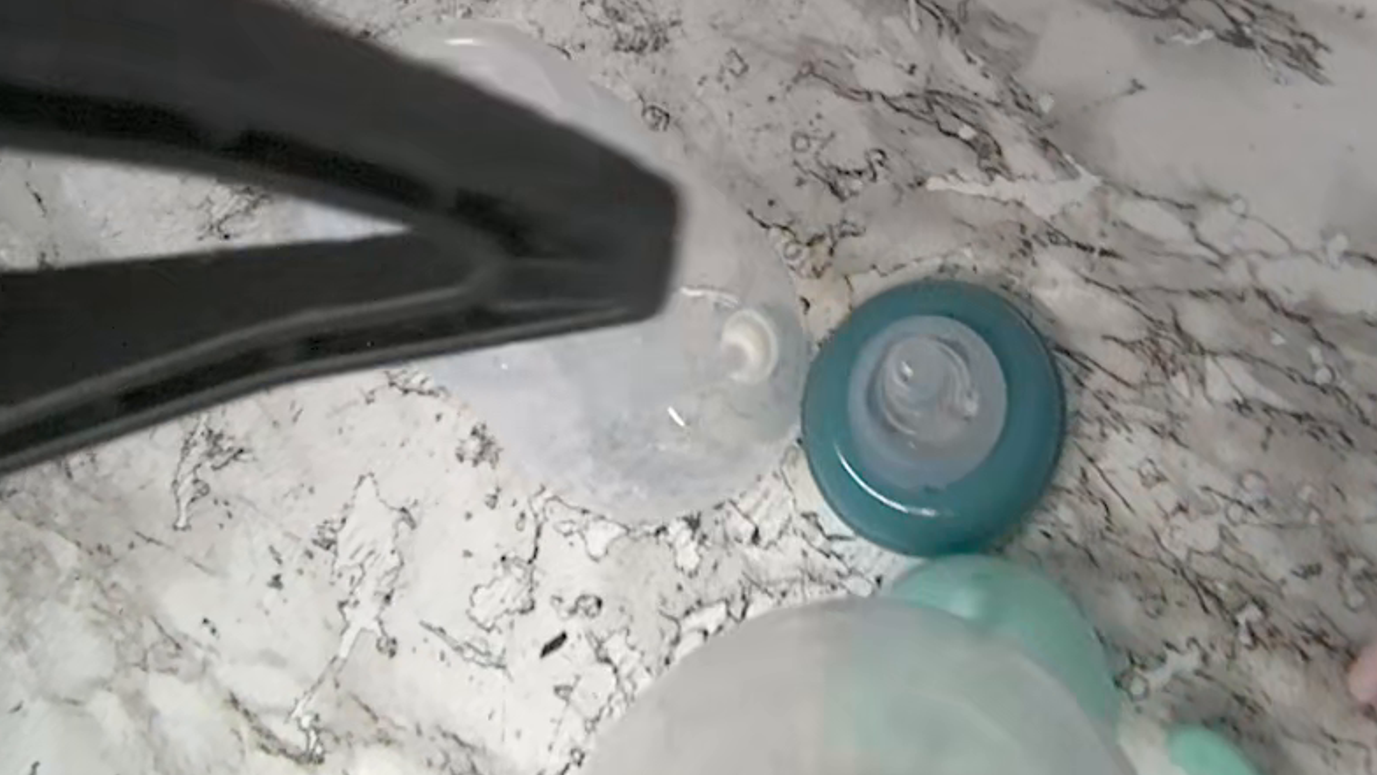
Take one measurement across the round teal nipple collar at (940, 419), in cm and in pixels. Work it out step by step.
Physical size ≈ 6.6 cm
Endpoints: (801, 419), (1065, 419)
Size in the image = 1065 - 801 = 264 px
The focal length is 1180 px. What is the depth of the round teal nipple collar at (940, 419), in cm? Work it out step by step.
Depth = focal length · physical size / size in the image = 1180 · 6.6 / 264 = 29.5 cm
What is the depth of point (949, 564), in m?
0.28
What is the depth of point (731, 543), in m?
0.31
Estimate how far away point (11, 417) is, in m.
0.10
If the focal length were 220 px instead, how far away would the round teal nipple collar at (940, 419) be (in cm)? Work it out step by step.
Depth = focal length · physical size / size in the image = 220 · 6.6 / 264 = 5.5 cm
